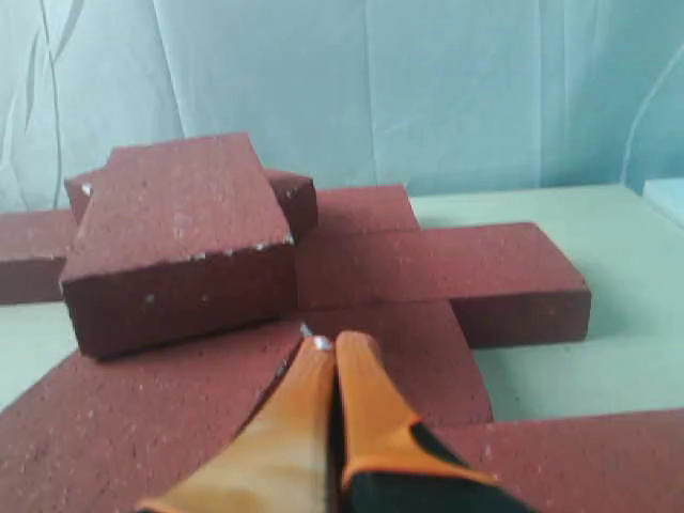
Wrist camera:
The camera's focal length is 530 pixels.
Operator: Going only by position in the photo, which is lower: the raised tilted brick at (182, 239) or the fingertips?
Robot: the fingertips
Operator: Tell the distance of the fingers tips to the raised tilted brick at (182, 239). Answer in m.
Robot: 0.200 metres
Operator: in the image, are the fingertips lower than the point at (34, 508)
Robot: no
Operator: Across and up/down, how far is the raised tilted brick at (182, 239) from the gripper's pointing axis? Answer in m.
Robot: left: 0.086 metres, down: 0.035 metres
